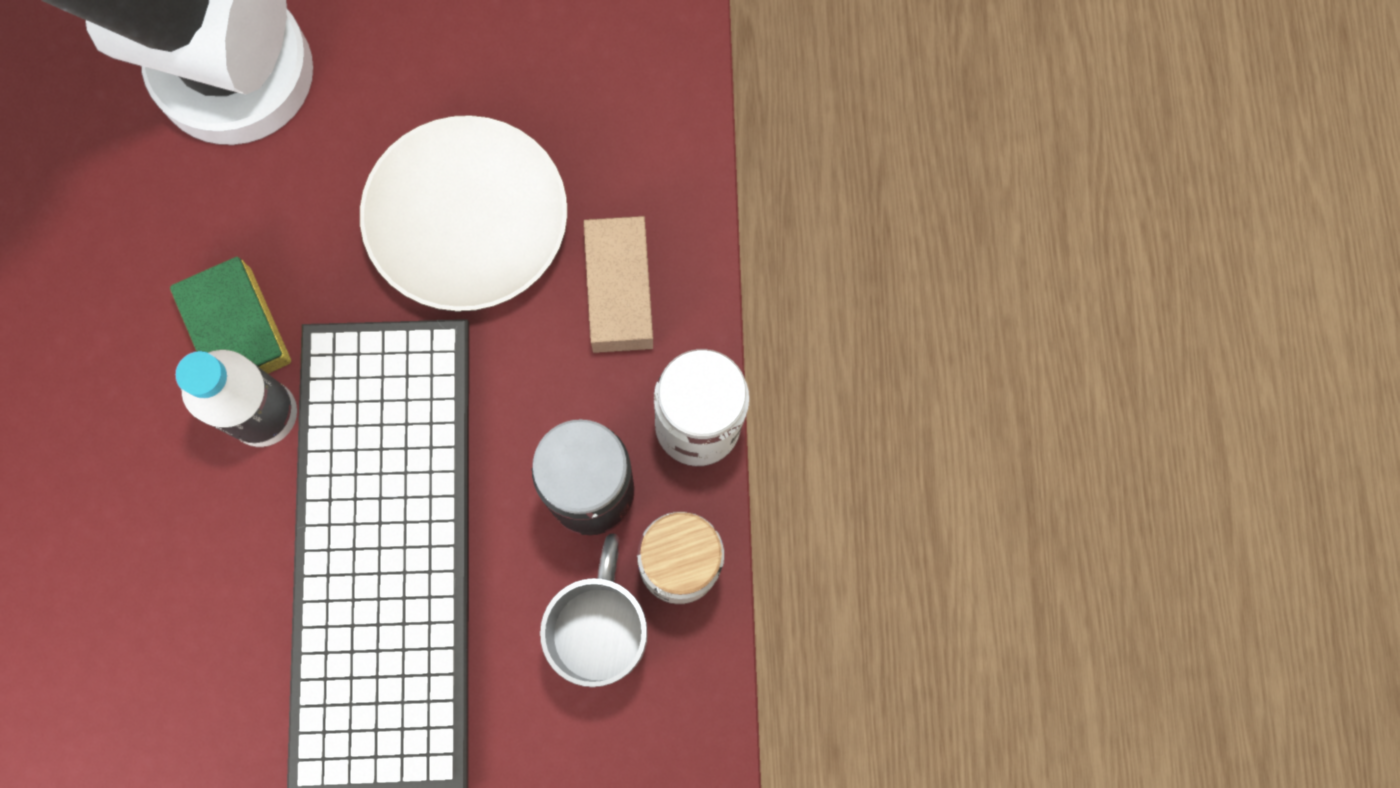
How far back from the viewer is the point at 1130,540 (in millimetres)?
1845

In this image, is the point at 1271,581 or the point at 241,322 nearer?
the point at 241,322

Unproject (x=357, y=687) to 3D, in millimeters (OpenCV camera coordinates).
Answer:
(-253, 217, 906)

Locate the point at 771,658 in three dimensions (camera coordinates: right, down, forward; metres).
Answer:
(0.104, 0.386, 1.793)

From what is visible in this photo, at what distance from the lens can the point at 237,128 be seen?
982 millimetres

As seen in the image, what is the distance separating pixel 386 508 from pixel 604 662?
0.666 ft

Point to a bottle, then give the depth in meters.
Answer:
[236, 397], 0.857 meters

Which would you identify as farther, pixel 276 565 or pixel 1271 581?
pixel 1271 581

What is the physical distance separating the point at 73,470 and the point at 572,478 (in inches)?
16.54

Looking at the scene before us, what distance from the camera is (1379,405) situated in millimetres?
1902

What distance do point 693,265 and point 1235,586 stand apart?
4.016 ft

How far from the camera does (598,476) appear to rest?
823mm

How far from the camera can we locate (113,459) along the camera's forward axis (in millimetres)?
954

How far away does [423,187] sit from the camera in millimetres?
1001

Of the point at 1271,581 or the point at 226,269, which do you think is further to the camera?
the point at 1271,581

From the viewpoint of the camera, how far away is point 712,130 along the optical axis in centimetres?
102.7

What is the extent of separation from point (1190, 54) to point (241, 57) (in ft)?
5.329

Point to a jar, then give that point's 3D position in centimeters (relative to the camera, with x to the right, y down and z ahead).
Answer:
(584, 476), at (-7.7, 5.5, 82.2)

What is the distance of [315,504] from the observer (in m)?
0.934
